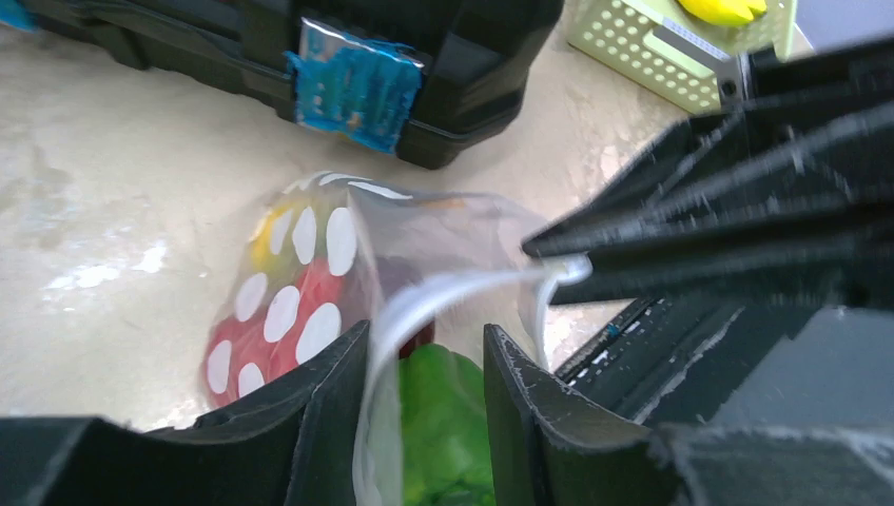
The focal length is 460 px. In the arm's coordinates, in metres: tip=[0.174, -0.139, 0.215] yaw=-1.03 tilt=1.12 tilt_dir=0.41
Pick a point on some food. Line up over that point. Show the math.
Food: pixel (448, 477)
Spot straight below the gripper: (364, 355)
Gap right in the picture ≈ 0.026 m
Gap up in the picture ≈ -0.059 m
Picture right, in the arm's axes = (cos(yaw), sin(yaw)) = (cos(-1.03), sin(-1.03)) = (0.515, -0.857)
Picture up, in the arm's axes = (-sin(yaw), cos(yaw)) = (0.857, 0.515)
Move = gap right × picture right + gap up × picture up = 0.026 × (0.515, -0.857) + (-0.059) × (0.857, 0.515) = (-0.037, -0.053) m
Goal = tip + move = (0.174, -0.139) + (-0.037, -0.053) = (0.137, -0.192) m
Distance to move = √((-0.037)² + (-0.053)²) = 0.065 m
Lined up before moving (within 0.02 m)? 0.065 ≥ 0.02, so no
